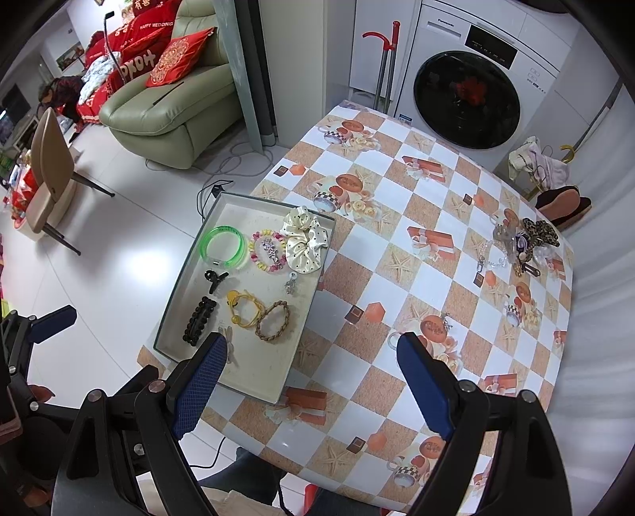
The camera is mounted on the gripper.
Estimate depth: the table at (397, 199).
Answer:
about 42.9cm
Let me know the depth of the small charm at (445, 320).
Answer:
about 35.1cm
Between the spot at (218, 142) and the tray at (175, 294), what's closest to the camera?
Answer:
the tray at (175, 294)
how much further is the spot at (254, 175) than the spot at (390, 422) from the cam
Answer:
about 84.0cm
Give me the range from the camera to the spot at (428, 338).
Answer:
about 34.7cm
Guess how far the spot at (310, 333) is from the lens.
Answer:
about 35.6cm
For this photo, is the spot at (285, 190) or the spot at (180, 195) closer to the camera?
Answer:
the spot at (285, 190)
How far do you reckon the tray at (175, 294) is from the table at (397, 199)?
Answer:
about 42.4cm
